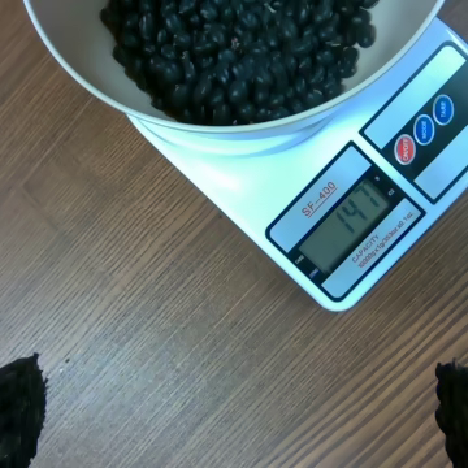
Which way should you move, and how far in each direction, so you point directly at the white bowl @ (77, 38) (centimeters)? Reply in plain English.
Move 7.4 centimeters left and 6.9 centimeters up to align with the white bowl.
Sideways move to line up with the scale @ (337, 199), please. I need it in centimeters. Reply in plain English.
My estimate is 4.6 centimeters right.
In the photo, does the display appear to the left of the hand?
No.
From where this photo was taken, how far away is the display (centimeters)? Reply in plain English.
22.3 centimeters, roughly.
